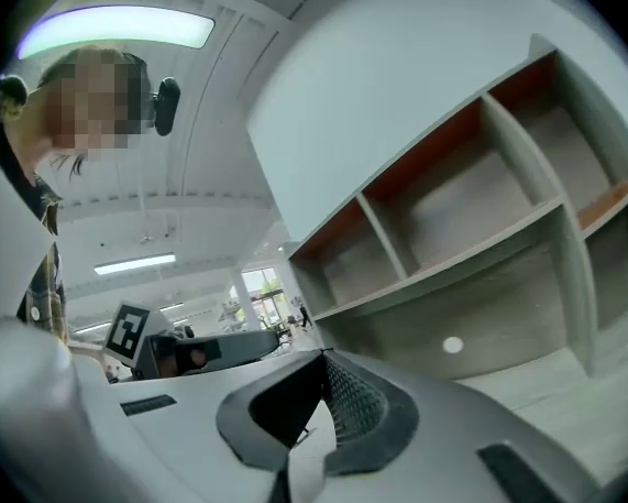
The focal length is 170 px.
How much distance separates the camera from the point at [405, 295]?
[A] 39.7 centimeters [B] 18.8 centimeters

[A] 39.7 centimeters

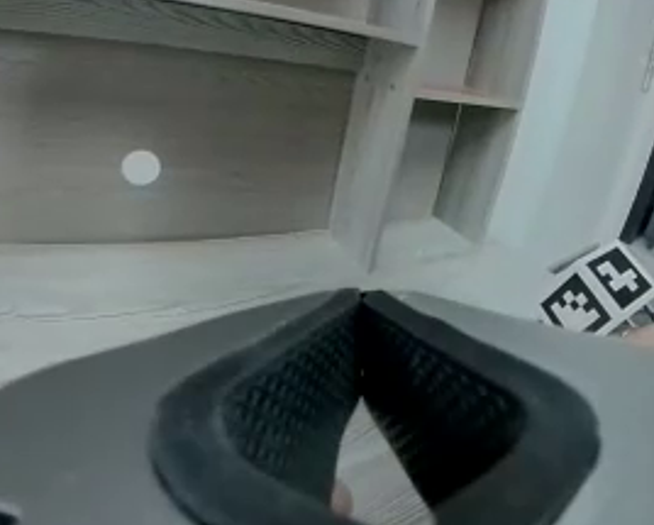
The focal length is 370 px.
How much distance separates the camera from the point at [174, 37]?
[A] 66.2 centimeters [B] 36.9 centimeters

[B] 36.9 centimeters

